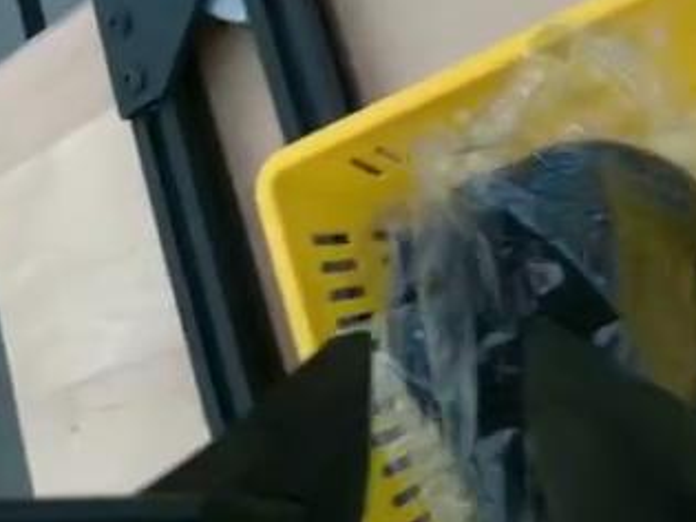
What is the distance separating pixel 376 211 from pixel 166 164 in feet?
0.274

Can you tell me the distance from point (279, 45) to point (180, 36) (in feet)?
0.115

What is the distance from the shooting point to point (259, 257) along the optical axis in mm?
238

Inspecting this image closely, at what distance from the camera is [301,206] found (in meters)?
0.170

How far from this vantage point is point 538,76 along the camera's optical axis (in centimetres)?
13.6

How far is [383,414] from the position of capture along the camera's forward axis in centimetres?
15.4

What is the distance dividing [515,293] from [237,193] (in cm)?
12.7

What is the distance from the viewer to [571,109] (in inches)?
5.40

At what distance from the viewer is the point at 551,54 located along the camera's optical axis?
134 mm

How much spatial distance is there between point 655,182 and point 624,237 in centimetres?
1.3

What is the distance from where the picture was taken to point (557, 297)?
135 millimetres

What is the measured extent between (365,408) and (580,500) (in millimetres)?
27

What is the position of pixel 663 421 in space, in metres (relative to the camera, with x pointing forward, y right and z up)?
(0.072, 0.032, -0.016)

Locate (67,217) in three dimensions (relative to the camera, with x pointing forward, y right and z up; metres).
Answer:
(0.284, -0.110, 0.017)

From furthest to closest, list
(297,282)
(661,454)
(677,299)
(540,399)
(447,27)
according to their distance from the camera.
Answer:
(447,27)
(297,282)
(677,299)
(540,399)
(661,454)

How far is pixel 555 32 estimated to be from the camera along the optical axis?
0.132 meters

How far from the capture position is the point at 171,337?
258 mm

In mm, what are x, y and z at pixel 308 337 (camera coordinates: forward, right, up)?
(161, -9, -17)

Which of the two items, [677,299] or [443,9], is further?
[443,9]

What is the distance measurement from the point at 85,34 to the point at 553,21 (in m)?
0.209

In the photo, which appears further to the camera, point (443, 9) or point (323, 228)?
point (443, 9)

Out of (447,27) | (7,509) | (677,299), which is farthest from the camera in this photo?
(447,27)

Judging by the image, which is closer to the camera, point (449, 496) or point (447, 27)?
point (449, 496)
